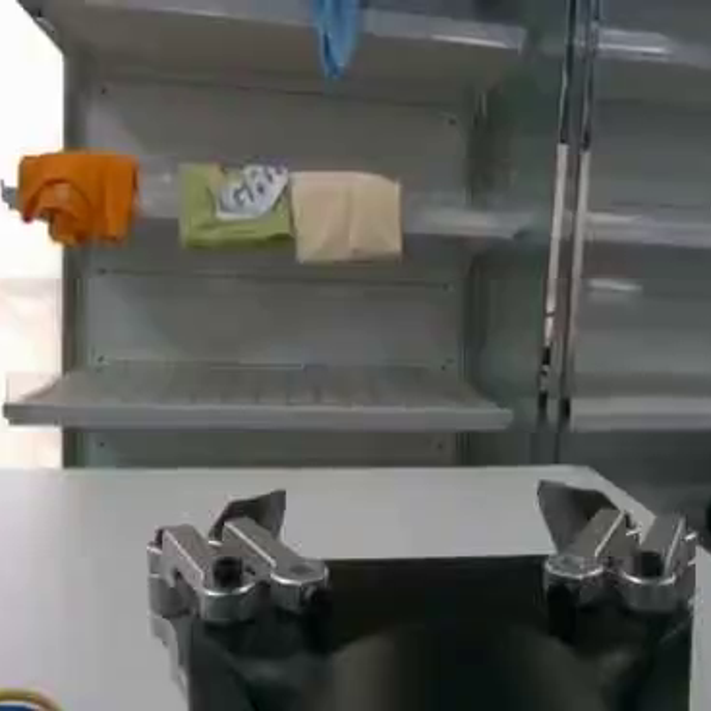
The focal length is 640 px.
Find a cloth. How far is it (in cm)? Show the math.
Pixel: (74, 184)
Endpoints: (18, 198), (134, 198)
Apparent size = 134 − 18 = 116 px
Actual size ≈ 18.7 cm
Depth = focal length × actual size / apparent size = 640 × 18.7 / 116 = 103.2 cm
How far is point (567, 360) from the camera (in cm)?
111.9
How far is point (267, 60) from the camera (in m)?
1.307
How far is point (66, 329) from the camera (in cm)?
142.8
